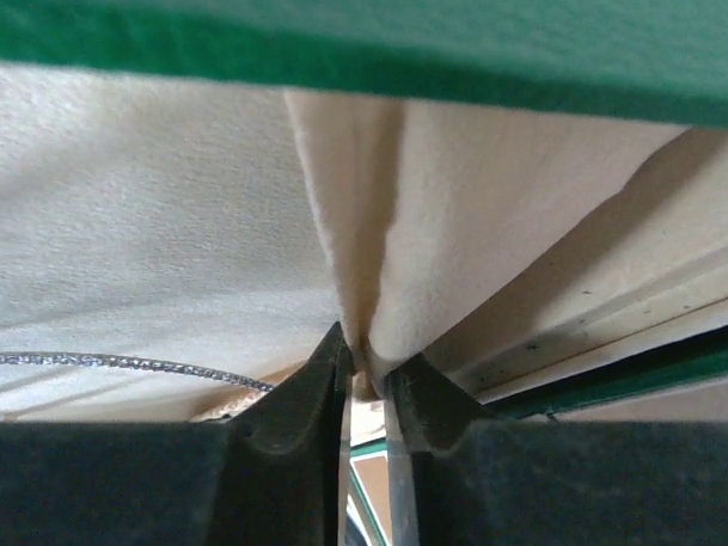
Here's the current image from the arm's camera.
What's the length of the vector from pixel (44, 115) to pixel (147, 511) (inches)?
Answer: 2.3in
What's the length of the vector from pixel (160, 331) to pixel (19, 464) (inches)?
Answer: 4.8in
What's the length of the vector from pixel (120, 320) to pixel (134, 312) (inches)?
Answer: 0.3in
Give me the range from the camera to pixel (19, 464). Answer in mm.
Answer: 33mm
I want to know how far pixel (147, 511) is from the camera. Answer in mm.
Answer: 31mm
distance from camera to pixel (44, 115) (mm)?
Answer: 68mm
